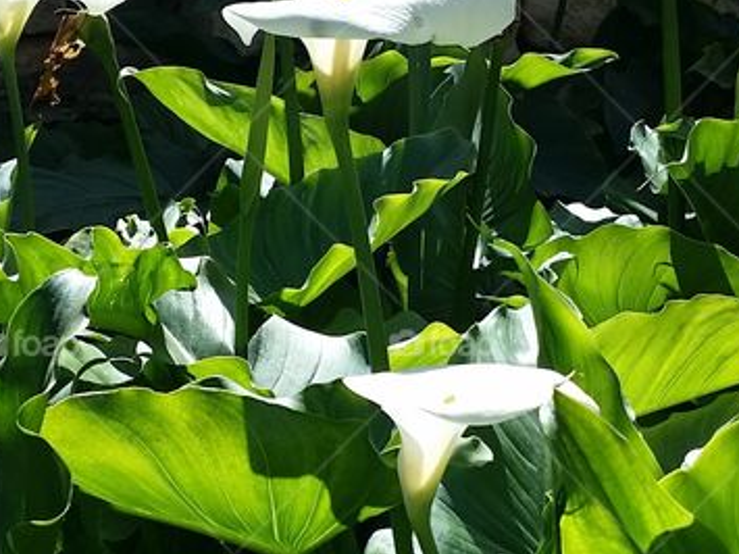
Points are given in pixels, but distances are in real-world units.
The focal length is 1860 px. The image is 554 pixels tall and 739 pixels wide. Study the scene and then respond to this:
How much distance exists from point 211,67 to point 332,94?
1.87 metres

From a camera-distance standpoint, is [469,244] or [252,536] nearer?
[252,536]

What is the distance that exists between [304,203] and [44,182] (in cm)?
100

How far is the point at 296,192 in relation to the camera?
1.23m

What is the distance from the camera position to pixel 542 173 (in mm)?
2167

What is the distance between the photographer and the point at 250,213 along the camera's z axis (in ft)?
3.54

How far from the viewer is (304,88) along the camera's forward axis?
1590mm

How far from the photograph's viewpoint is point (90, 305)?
109cm

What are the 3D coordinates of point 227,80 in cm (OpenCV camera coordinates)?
(-20, -28, 269)

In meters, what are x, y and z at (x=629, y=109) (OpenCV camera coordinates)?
(0.36, -0.23, 2.58)

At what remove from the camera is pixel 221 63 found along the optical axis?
8.82ft

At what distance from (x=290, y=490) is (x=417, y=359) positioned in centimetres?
19

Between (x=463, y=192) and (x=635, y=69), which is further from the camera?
(x=635, y=69)

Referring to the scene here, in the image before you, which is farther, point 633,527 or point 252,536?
point 252,536

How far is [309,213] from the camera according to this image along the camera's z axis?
123 centimetres

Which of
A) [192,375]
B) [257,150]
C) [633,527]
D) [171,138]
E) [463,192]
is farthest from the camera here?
[171,138]

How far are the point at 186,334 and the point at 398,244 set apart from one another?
0.91 feet

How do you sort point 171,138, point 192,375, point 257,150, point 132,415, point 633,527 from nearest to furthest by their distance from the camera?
point 633,527, point 132,415, point 192,375, point 257,150, point 171,138

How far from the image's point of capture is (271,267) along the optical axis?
122 centimetres

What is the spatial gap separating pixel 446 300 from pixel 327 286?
0.39 feet

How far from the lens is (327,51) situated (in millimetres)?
839

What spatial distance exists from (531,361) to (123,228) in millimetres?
636

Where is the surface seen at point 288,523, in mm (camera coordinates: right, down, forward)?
(-34, 104, 782)
